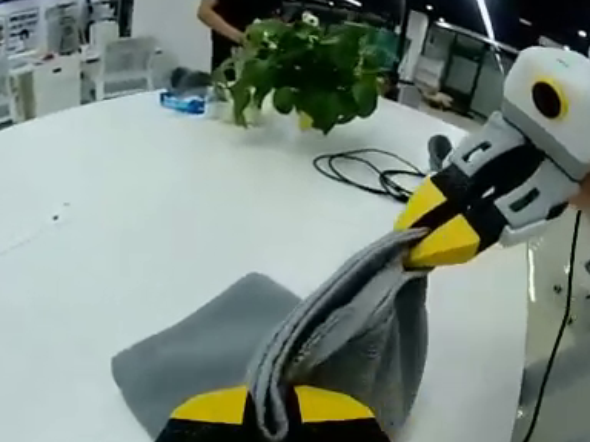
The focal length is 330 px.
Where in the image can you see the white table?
[3,281]

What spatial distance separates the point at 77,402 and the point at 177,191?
1.135ft

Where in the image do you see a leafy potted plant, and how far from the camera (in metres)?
(311, 66), 0.598 metres

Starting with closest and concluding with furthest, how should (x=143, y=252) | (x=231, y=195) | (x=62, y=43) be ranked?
1. (x=143, y=252)
2. (x=231, y=195)
3. (x=62, y=43)

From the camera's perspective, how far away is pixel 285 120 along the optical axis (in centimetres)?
88.7

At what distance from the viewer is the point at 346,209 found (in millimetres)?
518

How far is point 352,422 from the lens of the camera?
0.076 meters

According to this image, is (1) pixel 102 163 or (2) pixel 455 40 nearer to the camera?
(1) pixel 102 163

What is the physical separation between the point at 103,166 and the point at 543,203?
2.001 ft

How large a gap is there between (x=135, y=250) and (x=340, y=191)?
1.173 ft

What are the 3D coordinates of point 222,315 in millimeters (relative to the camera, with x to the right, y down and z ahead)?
(-59, 77, 254)

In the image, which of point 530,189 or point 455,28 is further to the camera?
point 455,28

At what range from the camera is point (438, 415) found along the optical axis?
0.237 m

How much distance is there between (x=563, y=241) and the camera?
2727mm

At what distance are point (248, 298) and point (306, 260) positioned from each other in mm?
133

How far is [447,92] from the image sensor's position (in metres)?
5.628

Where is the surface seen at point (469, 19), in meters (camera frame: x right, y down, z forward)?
(3.250, -3.810, 4.572)

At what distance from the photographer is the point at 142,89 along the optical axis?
2.383 meters

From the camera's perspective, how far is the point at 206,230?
40.6 centimetres
